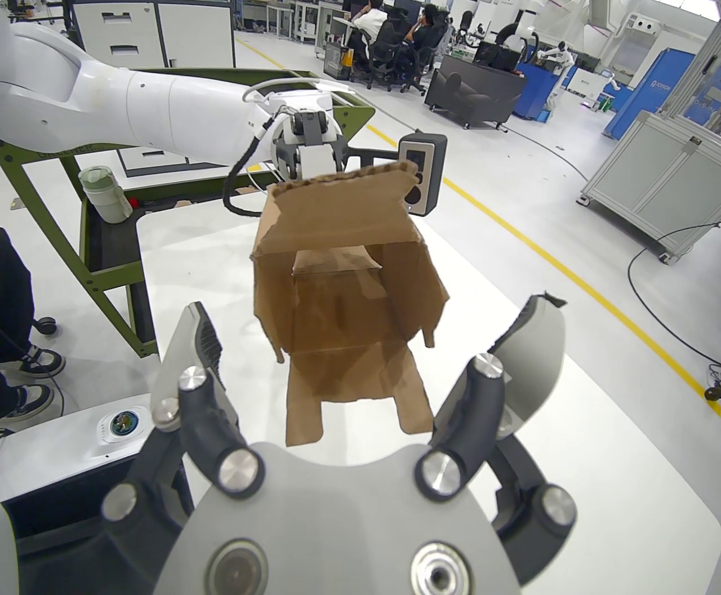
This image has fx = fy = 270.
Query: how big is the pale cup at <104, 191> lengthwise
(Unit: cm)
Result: About 15.4 cm, I think.
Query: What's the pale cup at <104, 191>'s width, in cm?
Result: Looks like 8.2 cm.
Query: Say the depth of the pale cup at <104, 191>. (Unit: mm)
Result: The pale cup at <104, 191> sits about 673 mm away.
